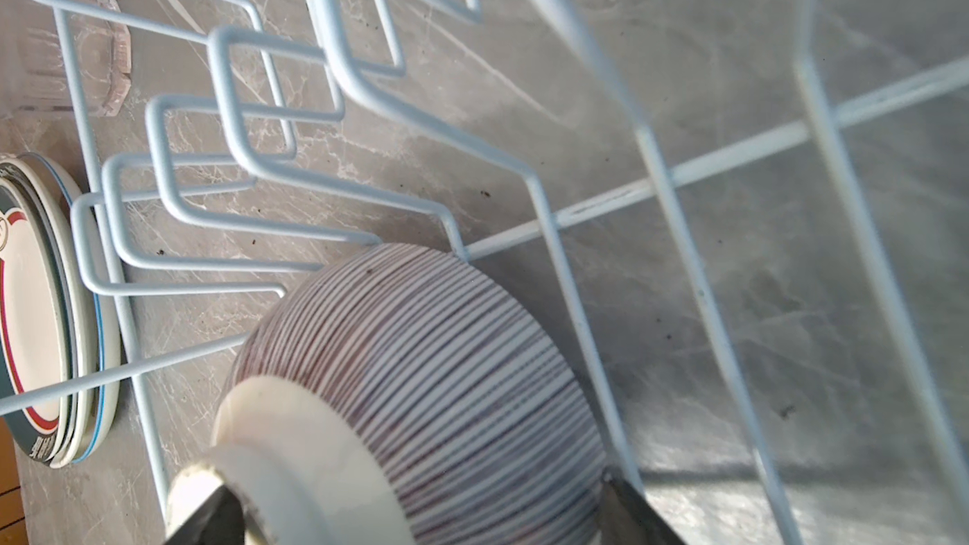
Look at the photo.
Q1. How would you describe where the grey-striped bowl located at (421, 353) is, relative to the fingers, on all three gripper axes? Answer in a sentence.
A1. Relative to the gripper's fingertips, the grey-striped bowl located at (421, 353) is positioned 1 millimeter to the right, 25 millimeters up and 13 millimeters forward.

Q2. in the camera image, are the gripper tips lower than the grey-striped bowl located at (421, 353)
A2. Yes.

